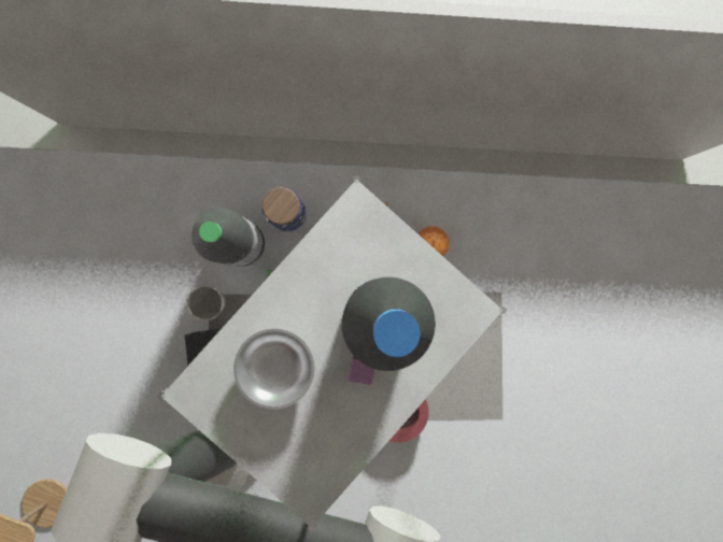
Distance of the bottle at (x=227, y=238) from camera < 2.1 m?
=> Yes.
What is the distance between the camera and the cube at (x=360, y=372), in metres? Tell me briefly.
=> Close to 0.74 m.
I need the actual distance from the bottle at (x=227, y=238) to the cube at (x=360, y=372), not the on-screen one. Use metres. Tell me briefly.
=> ~0.46 m
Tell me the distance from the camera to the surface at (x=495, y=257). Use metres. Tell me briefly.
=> It's about 1.41 m away.
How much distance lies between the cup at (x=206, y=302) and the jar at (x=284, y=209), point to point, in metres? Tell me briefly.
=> Around 0.27 m.
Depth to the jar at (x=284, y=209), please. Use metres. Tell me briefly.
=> 1.27 m or so.
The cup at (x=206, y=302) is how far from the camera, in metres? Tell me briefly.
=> The camera is 1.40 m from the cup at (x=206, y=302).
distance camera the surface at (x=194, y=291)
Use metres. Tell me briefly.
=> Estimated at 1.33 m.
